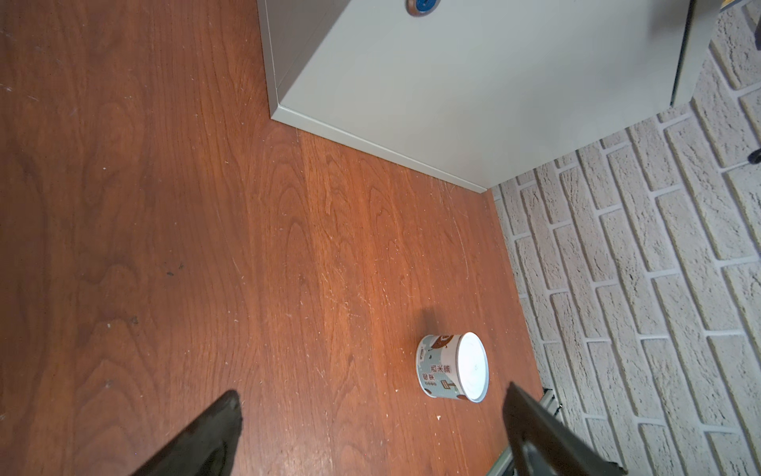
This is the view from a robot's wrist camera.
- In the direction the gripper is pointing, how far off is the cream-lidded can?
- 162 mm.
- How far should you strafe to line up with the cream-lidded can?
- 96 mm right.
